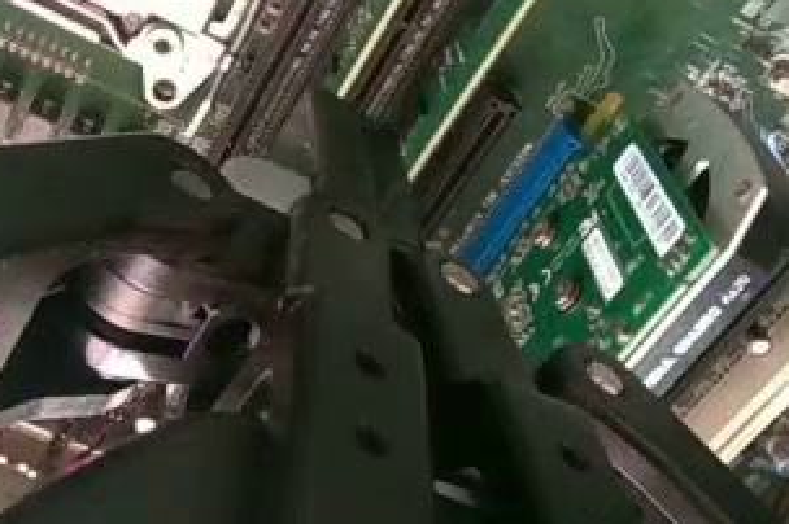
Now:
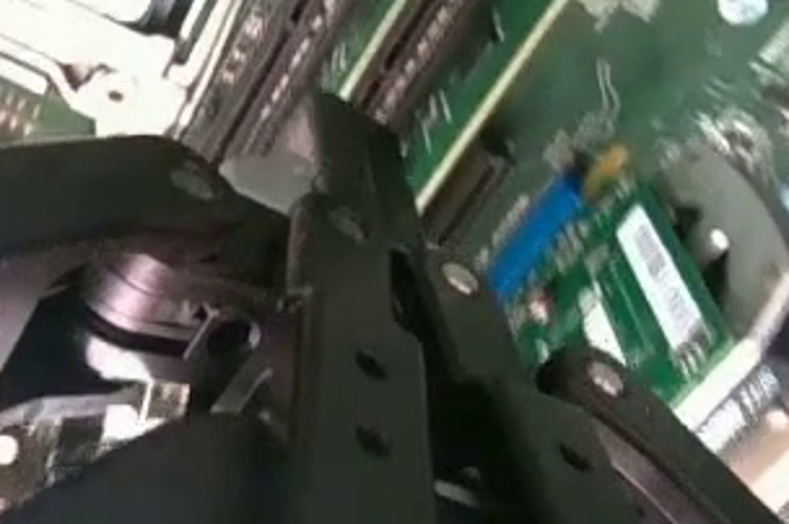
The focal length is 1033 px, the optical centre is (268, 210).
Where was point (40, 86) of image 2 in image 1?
[94, 38]
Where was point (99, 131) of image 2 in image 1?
[145, 80]
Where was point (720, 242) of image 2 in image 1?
[702, 166]
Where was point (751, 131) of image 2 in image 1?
[733, 80]
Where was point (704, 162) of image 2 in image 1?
[689, 97]
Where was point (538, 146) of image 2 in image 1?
[541, 95]
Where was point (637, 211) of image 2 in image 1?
[630, 148]
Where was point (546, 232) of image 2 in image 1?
[549, 171]
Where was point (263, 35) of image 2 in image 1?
out of view
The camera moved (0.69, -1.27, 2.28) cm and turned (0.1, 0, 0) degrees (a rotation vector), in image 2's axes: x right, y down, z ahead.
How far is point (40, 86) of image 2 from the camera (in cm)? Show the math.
Match in image 1: (94, 38)
Lens distortion: small
Without the rotation = (94, 38) rotated by (-0.1, 0, 0) degrees = (94, 40)
Parallax in x = 94 - 40 = 54 px
Pixels from centre = 94 - 268 = -174 px
Depth = (focal length × move right - pixels from centre × move ahead) / parallax = (1033 × 0.69 - (-174) × 2.28) / 54 = (712.77 - (-396.72)) / 54 = 1109.49 / 54 = 20.5 cm
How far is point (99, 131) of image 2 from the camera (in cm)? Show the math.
Match in image 1: (145, 80)
Lens distortion: small
Without the rotation = (145, 80) rotated by (-0.1, 0, 0) degrees = (145, 82)
Parallax in y = 82 - 131 = -49 px
Pixels from centre = 82 - 210 = -128 px
Depth = (focal length × move down - pixels from centre × move ahead) / parallax = (1033 × (-1.27) - (-128) × 2.28) / (-49) = (-1311.91 - (-291.84)) / (-49) = -1020.07 / (-49) = 20.8 cm
